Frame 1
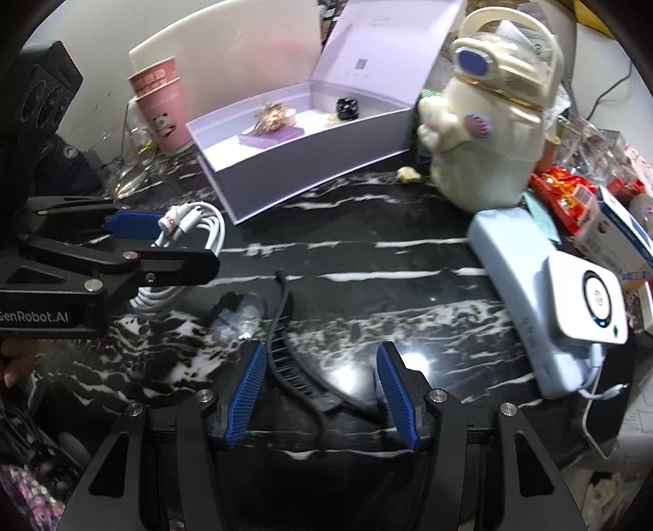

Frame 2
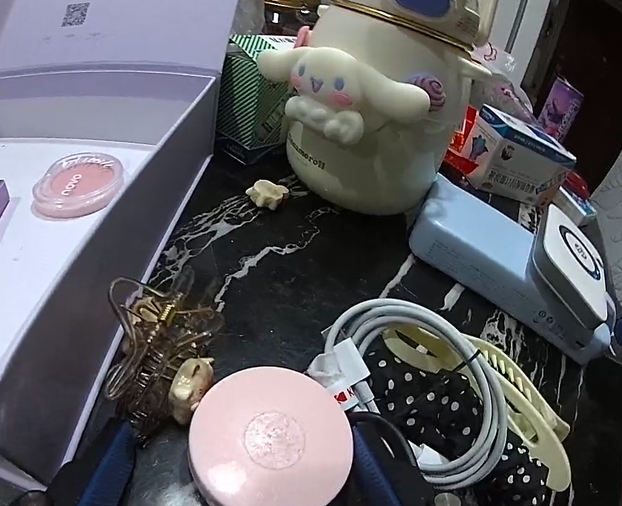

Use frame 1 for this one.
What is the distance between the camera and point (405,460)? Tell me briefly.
Its depth is about 105mm.
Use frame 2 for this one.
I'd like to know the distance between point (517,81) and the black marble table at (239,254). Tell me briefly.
The distance is about 752mm.
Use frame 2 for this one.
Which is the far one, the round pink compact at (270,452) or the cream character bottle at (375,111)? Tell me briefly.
I'd go with the cream character bottle.
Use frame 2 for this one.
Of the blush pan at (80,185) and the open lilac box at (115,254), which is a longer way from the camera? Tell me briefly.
The blush pan, I'd say.
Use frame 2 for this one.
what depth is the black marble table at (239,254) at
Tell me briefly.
I'd estimate 184mm.
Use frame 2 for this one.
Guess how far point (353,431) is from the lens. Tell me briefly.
Close to 109mm.
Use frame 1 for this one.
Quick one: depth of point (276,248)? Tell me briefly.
It's 197mm away.
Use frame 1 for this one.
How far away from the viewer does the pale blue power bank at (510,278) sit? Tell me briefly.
Depth: 136mm.
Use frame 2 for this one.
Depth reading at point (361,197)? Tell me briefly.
Its depth is about 215mm.
